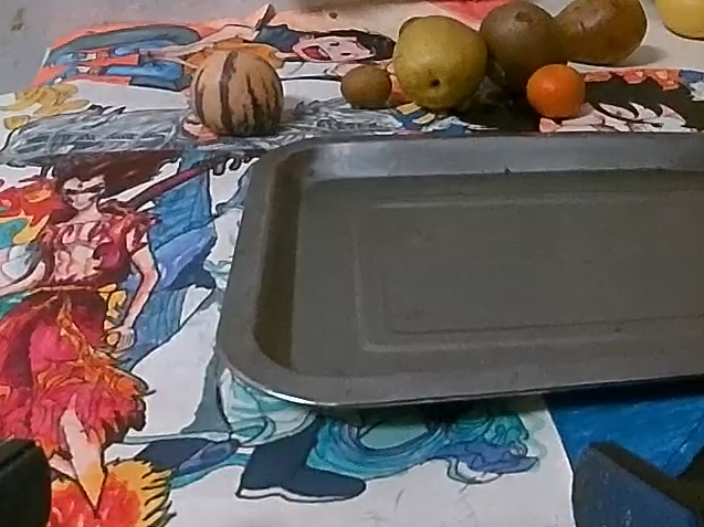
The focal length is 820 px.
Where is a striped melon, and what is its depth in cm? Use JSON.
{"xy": [237, 94], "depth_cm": 42.5}
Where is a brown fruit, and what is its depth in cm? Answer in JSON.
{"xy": [601, 25], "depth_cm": 52.1}
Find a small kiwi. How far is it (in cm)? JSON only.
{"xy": [366, 86], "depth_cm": 46.7}
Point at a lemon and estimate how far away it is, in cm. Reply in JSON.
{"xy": [690, 3], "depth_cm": 58.9}
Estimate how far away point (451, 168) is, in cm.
38.7
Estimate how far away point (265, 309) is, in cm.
27.0
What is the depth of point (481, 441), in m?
0.22
